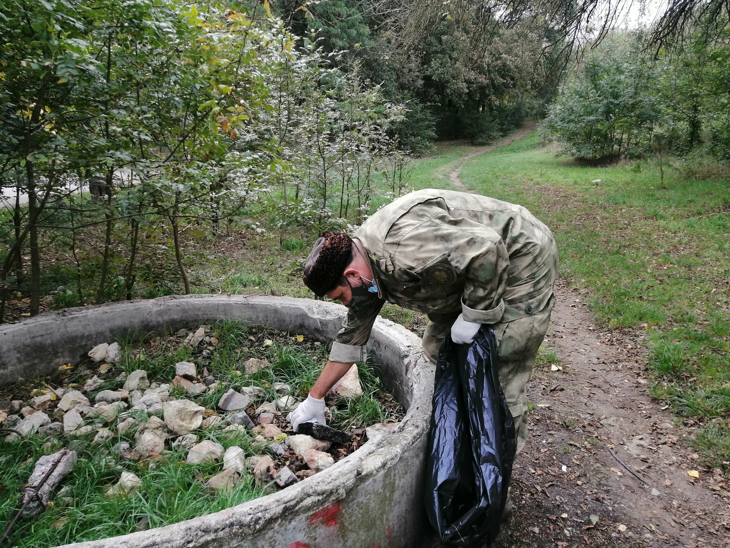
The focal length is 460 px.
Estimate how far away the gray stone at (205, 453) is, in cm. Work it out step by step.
Edge pixels: (187, 455), (224, 450)
Actual span ~ 17.0 cm
Span in the image = sqrt((224 - 187)**2 + (455 - 450)**2) = 37 px
Distance = focal length * actual span / span in the image = 460 * 17.0 / 37 = 211.4 cm
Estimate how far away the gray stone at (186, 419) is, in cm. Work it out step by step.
Edge pixels: (162, 409), (204, 409)
Actual span ~ 21.4 cm
Span in the image = 204 - 162 = 42 px
Distance = focal length * actual span / span in the image = 460 * 21.4 / 42 = 234.4 cm
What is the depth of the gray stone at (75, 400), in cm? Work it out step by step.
Edge pixels: (57, 406), (88, 399)
Actual span ~ 17.4 cm
Span in the image = sqrt((88 - 57)**2 + (406 - 399)**2) = 32 px
Distance = focal length * actual span / span in the image = 460 * 17.4 / 32 = 250.1 cm
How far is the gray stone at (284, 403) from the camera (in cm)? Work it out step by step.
Edge pixels: (274, 403), (296, 403)
Actual span ~ 12.6 cm
Span in the image = 296 - 274 = 22 px
Distance = focal length * actual span / span in the image = 460 * 12.6 / 22 = 263.5 cm
